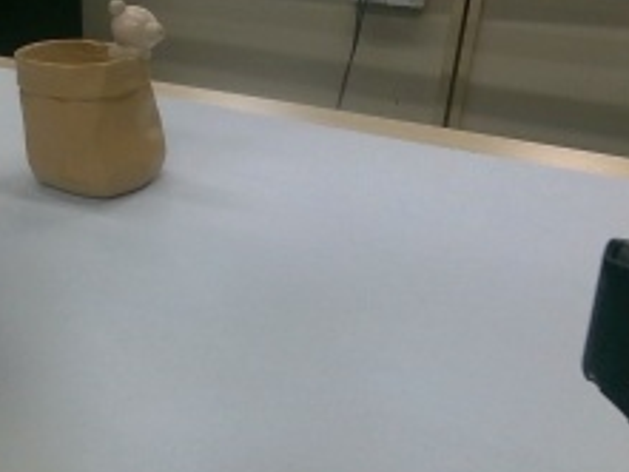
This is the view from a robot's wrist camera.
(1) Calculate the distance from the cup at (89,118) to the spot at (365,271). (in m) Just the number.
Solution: 0.168
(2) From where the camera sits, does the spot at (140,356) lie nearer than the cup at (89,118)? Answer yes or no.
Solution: yes
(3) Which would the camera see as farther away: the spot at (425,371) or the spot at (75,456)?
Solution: spot at (425,371)
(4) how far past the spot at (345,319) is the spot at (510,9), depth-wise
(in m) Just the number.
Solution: 1.153
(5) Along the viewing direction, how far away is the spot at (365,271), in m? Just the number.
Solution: 0.303
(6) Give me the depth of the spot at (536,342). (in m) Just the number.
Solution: 0.266
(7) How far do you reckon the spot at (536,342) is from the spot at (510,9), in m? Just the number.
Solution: 1.323
